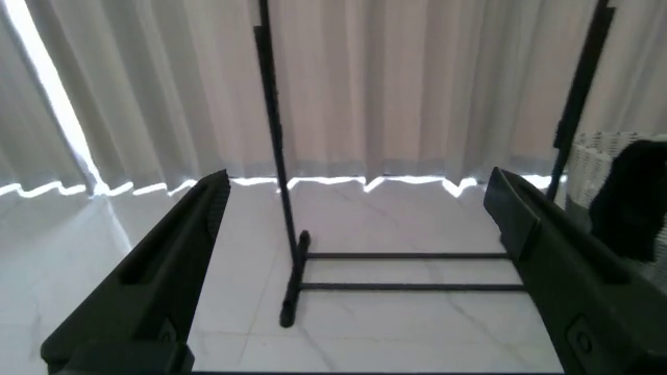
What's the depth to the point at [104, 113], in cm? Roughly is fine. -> 141 centimetres
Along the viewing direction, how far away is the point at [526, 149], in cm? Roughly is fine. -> 141 centimetres
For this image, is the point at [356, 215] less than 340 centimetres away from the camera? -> yes
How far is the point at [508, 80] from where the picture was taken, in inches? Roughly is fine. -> 50 inches
